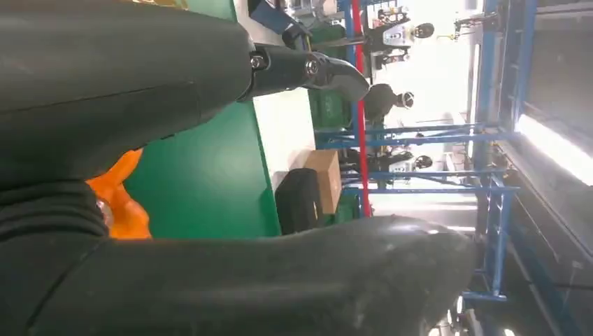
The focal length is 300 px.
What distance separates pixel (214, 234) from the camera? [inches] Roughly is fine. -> 26
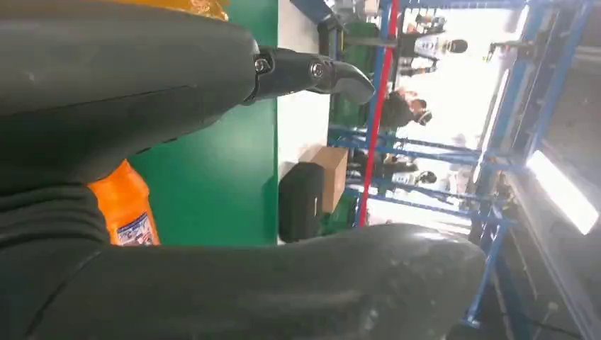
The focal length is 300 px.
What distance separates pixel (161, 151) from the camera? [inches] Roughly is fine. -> 19
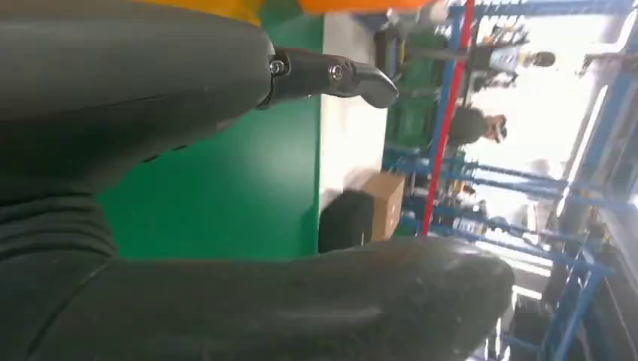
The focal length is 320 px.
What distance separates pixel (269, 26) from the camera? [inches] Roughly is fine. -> 21
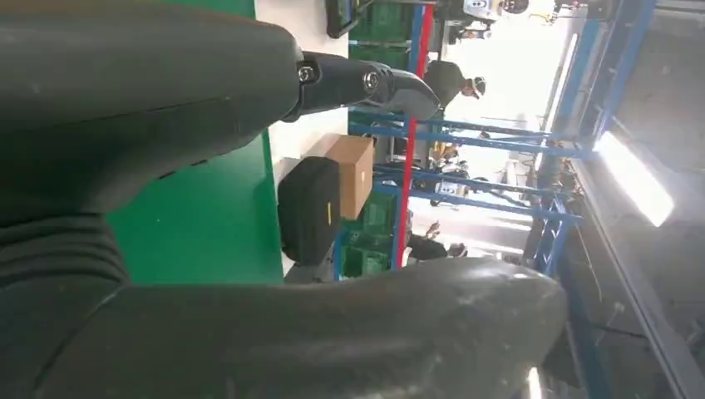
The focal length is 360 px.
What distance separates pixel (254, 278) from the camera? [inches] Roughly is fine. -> 33
